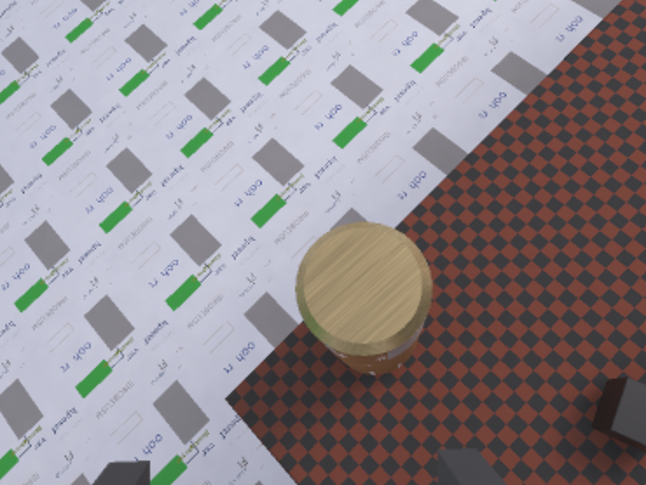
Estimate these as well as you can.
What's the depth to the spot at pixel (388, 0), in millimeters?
roughly 1319 mm
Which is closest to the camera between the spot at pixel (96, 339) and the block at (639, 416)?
the block at (639, 416)
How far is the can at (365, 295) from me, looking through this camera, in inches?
roughly 7.8 in
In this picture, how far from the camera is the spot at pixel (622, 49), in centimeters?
roughly 36.2 cm
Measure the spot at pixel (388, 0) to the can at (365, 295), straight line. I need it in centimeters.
roughly 129.5 cm
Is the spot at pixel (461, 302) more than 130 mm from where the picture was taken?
yep
